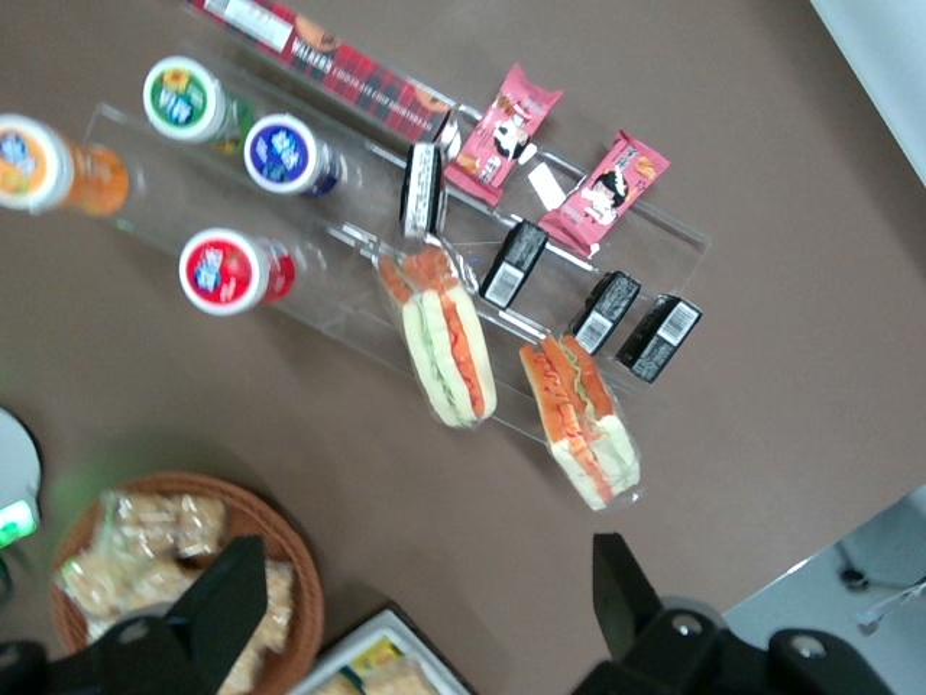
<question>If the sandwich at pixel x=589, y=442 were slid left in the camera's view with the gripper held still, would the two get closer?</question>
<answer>yes</answer>
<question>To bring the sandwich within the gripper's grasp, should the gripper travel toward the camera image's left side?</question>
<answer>no</answer>
